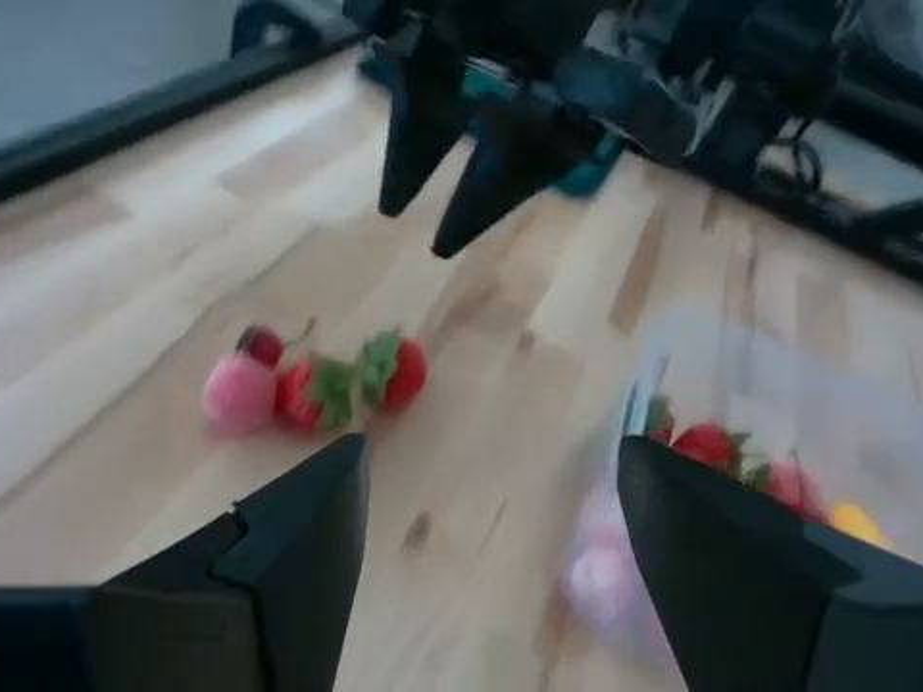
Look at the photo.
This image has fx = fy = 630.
**Is it true that the pink fruit at (x=239, y=387) is anywhere but the right half of the image?
A. yes
B. no**
A.

**Packing a shelf left to right in the order shown in the photo, does the pink fruit at (x=239, y=387) go in before or after the red strawberry at (x=389, y=356)?
A. before
B. after**
A.

